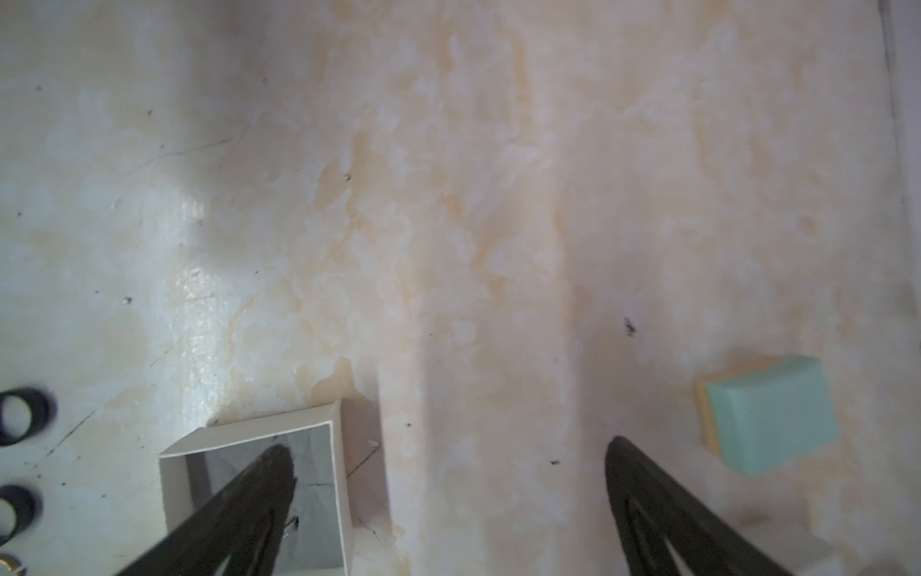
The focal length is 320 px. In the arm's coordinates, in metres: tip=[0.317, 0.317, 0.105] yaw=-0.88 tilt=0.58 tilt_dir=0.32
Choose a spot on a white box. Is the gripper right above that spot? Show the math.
White box: at (218, 437)
Going straight down, the gripper lands at: (411, 382)
Offset right in the image ≈ -0.095 m
Offset up in the image ≈ -0.019 m
Image right, in the arm's axes = (cos(yaw), sin(yaw)) = (cos(-0.88), sin(-0.88)) = (0.637, -0.771)
Image up, in the arm's axes = (-sin(yaw), cos(yaw)) = (0.771, 0.637)
Move = offset right · image right + offset up · image up = -0.095 · (0.637, -0.771) + (-0.019) · (0.771, 0.637) = (-0.075, 0.061) m
New position = tip + move = (0.317, 0.317) + (-0.075, 0.061) = (0.242, 0.378) m
Length of the move = √((-0.075)² + 0.061²) = 0.097 m
Lined up (within 0.02 m)? 0.097 ≥ 0.02, so no
